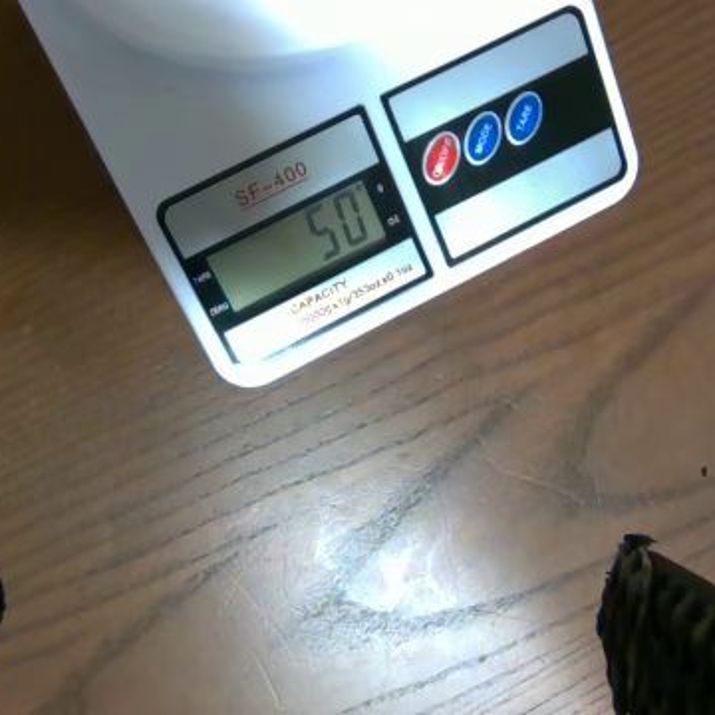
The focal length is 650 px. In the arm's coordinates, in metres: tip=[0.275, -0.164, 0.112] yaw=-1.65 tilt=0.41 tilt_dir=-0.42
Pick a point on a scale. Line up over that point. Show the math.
Scale: pixel (324, 219)
Spot straight below the gripper: (253, 434)
Error right in the image ≈ 0.020 m
Error up in the image ≈ 0.068 m
Image right, in the arm's axes = (cos(yaw), sin(yaw)) = (cos(-1.65), sin(-1.65)) = (-0.079, -0.997)
Image up, in the arm's axes = (-sin(yaw), cos(yaw)) = (0.997, -0.079)
Move = error right × image right + error up × image up = 0.020 × (-0.079, -0.997) + 0.068 × (0.997, -0.079) = (0.066, -0.025) m
Goal = tip + move = (0.275, -0.164) + (0.066, -0.025) = (0.341, -0.189) m
Length of the move = √(0.066² + (-0.025)²) = 0.071 m
Already lined up (within 0.02 m)? 0.071 ≥ 0.02, so no
